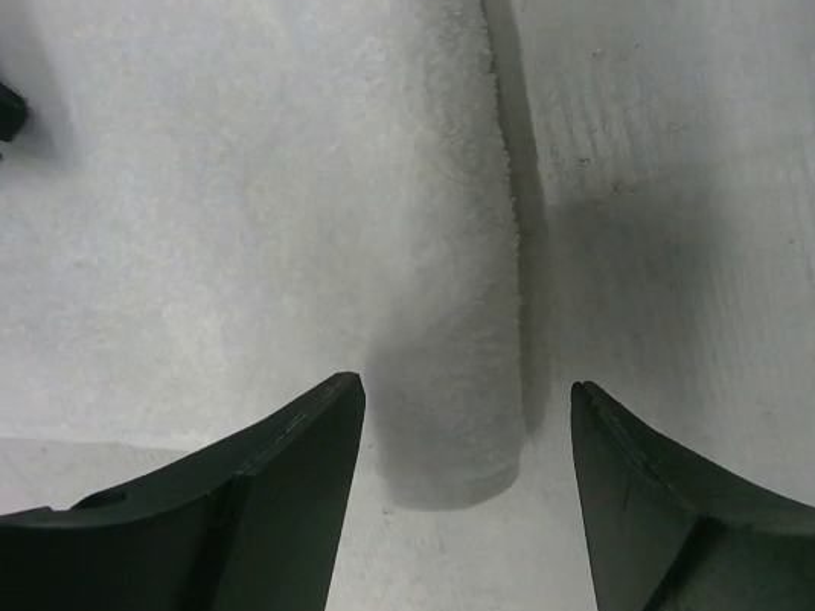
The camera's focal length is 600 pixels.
1. Determine the left-right offset of the white towel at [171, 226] from the fingertips. (in centimeters)
left 9.8 cm
2. distance from camera to the white towel in centimeters?
19.3 cm
